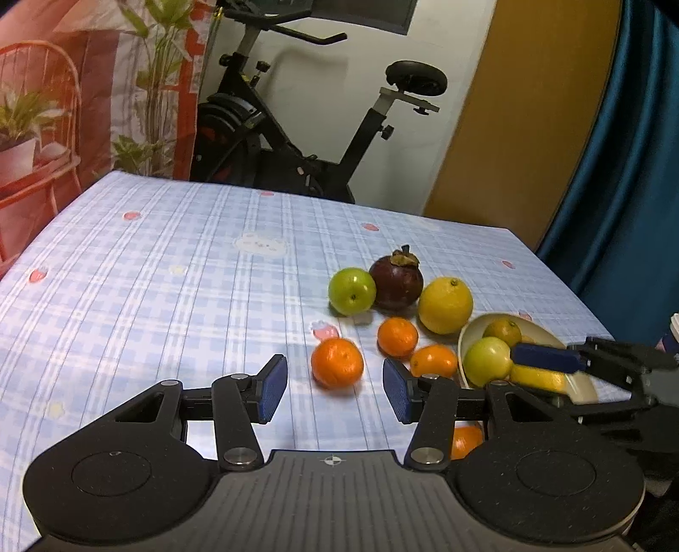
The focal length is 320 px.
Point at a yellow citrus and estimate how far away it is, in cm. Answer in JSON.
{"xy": [446, 305], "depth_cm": 27.1}
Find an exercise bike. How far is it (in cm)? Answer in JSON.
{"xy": [265, 122], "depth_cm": 98.4}
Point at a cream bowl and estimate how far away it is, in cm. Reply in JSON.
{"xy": [582, 384], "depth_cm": 25.5}
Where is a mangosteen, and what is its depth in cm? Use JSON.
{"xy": [396, 280], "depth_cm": 28.9}
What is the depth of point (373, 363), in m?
0.253
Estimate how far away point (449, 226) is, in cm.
55.3
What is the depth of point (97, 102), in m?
0.514
